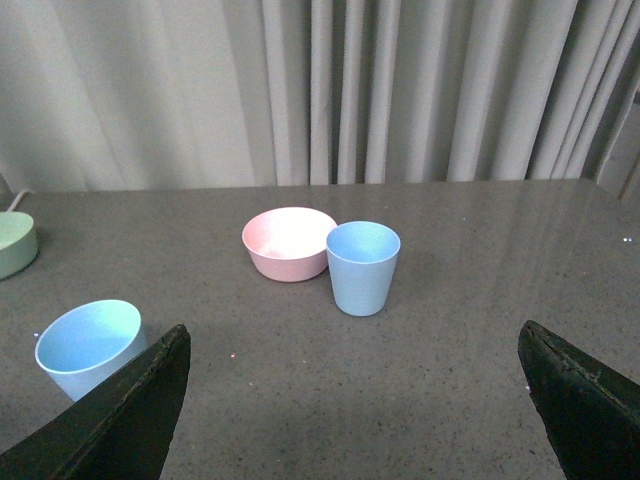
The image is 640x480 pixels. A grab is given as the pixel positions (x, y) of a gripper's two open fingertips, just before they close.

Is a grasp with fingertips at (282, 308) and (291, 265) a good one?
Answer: No

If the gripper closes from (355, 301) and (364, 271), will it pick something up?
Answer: Yes

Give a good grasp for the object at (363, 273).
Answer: [[318, 280], [403, 284]]

